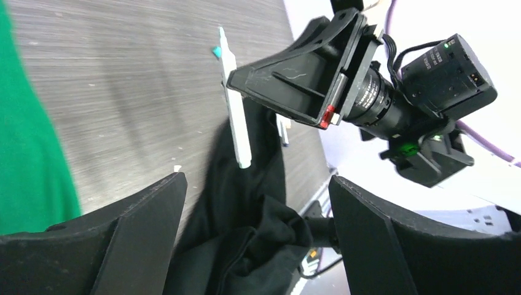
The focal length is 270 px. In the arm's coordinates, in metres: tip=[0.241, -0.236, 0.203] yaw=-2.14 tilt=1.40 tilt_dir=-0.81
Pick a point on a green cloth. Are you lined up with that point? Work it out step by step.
Green cloth: at (39, 199)
Going straight down, the gripper lands at: (96, 212)
Error right in the image ~ -0.051 m
Error up in the image ~ 0.002 m
Image right, in the arm's axes = (cos(yaw), sin(yaw)) = (cos(-2.14), sin(-2.14)) = (-0.539, -0.842)
Image up, in the arm's axes = (-sin(yaw), cos(yaw)) = (0.842, -0.539)
Move = error right * image right + error up * image up = -0.051 * (-0.539, -0.842) + 0.002 * (0.842, -0.539) = (0.029, 0.042) m
New position = tip + move = (0.241, -0.236) + (0.029, 0.042) = (0.270, -0.194) m
Length of the move = sqrt(0.029**2 + 0.042**2) = 0.051 m
Lined up (within 0.02 m)? 0.051 >= 0.02, so no
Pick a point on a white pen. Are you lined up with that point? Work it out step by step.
White pen: at (228, 64)
Going straight down, the gripper lands at: (96, 212)
Error right in the image ~ 0.005 m
Error up in the image ~ 0.103 m
Image right, in the arm's axes = (cos(yaw), sin(yaw)) = (cos(-2.14), sin(-2.14)) = (-0.539, -0.842)
Image up, in the arm's axes = (-sin(yaw), cos(yaw)) = (0.842, -0.539)
Move = error right * image right + error up * image up = 0.005 * (-0.539, -0.842) + 0.103 * (0.842, -0.539) = (0.084, -0.060) m
New position = tip + move = (0.241, -0.236) + (0.084, -0.060) = (0.325, -0.296) m
Length of the move = sqrt(0.084**2 + (-0.060)**2) = 0.103 m
Lined up (within 0.02 m)? 0.103 >= 0.02, so no
